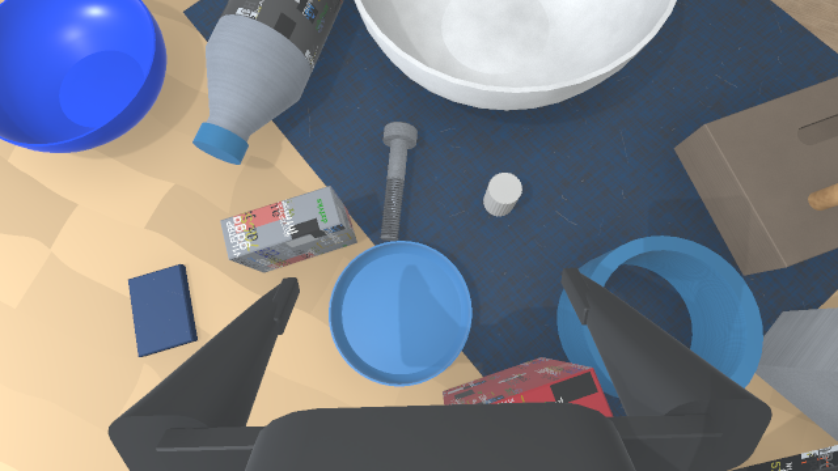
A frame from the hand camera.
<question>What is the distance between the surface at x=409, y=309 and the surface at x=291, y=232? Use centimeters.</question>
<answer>8.9</answer>
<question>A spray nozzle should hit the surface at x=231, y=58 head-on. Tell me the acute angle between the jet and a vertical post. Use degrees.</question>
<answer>26</answer>
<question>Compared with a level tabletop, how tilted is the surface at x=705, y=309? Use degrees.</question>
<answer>90</answer>
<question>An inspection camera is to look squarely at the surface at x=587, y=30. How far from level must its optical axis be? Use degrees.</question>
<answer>53</answer>
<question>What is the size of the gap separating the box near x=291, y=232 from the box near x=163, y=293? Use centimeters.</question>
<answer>5.1</answer>
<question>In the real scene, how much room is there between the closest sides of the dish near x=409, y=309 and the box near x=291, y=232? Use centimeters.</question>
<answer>1.1</answer>
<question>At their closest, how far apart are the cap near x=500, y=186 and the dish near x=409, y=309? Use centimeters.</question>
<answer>4.5</answer>
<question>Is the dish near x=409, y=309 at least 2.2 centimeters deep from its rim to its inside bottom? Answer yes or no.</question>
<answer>no</answer>
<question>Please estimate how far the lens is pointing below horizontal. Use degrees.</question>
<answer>77</answer>
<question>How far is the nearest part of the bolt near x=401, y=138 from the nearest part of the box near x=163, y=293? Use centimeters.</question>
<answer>13.3</answer>
